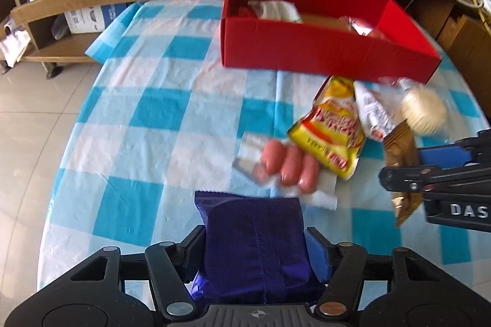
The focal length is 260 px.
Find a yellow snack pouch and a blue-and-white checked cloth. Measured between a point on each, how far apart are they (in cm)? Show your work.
Yellow snack pouch: at (330, 132), depth ≈ 23.5 cm
Blue-and-white checked cloth: at (163, 121), depth ≈ 24.3 cm
Difference in the image plane ≈ 16.3 cm
Depth difference = 24.3 − 23.5 = 0.8 cm
Distance = √(difference in the image plane² + depth difference²) = √(16.3² + 0.8²) = 16.3 cm
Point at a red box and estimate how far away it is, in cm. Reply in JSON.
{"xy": [251, 43], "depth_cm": 25.8}
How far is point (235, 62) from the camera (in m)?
0.282
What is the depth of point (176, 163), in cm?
22.3
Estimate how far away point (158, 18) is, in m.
0.340
